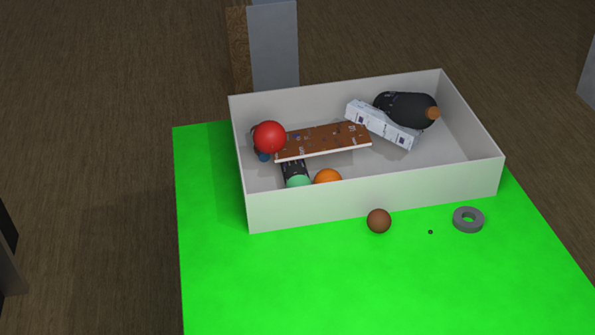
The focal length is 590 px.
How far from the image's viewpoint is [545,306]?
117.1cm

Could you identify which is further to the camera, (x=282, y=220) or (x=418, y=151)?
(x=418, y=151)

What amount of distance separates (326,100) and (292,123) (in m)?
0.117

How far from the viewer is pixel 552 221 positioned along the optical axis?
2.439 metres

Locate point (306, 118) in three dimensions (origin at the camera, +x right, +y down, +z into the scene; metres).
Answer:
(0.025, -0.138, 1.659)

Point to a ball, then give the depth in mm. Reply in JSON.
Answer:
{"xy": [378, 221], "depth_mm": 1297}

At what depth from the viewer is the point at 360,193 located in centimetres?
132.7

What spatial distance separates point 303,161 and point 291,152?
0.042 metres

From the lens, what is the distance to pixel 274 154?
4.725 ft

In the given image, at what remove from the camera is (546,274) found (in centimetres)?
123.0

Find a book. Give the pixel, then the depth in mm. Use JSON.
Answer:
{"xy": [323, 141], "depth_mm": 1459}

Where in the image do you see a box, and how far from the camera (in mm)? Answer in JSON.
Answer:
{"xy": [381, 124], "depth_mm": 1479}

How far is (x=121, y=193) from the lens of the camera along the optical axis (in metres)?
2.659

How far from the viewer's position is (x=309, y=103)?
64.08 inches

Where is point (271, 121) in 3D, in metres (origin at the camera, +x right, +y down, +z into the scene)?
(-0.062, -0.110, 1.416)

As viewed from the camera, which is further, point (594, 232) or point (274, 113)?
point (594, 232)

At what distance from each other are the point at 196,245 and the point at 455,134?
761mm

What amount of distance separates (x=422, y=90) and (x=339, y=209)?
0.520m

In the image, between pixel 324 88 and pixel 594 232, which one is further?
pixel 594 232

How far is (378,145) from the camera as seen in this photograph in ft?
5.157
